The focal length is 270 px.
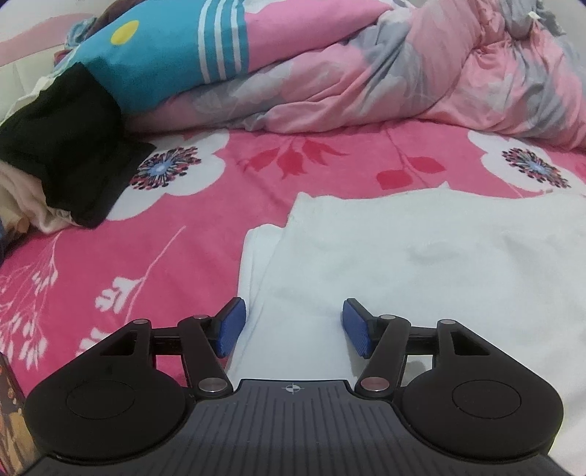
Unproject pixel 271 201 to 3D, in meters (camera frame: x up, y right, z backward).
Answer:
(0.039, -0.022, -0.270)

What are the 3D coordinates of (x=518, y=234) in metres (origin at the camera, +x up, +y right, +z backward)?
(0.006, 0.195, -0.179)

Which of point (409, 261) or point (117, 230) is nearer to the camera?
point (409, 261)

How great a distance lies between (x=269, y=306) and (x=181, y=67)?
15.14 inches

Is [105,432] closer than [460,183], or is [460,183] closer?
[105,432]

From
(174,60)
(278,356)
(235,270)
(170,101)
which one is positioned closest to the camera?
(278,356)

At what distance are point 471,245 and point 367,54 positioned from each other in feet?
1.134

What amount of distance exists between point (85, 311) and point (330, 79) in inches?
16.79

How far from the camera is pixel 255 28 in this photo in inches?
12.75

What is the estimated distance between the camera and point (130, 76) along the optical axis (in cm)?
32.9

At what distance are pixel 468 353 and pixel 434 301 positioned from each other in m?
0.073

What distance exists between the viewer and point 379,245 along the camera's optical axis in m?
0.187

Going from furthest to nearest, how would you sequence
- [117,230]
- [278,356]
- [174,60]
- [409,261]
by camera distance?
[174,60] > [117,230] > [409,261] > [278,356]

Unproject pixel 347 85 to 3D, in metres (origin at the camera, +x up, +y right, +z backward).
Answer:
(0.234, 0.081, -0.361)

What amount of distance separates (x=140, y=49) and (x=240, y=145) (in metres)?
0.246

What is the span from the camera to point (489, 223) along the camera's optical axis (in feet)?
0.632

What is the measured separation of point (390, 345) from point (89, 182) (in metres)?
0.408

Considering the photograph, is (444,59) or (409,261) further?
(444,59)

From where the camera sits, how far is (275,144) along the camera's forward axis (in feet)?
1.255

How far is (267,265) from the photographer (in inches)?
6.98

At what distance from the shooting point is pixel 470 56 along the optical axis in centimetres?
37.6

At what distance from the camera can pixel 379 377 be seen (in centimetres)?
6.5

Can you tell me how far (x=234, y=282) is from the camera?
0.615 ft
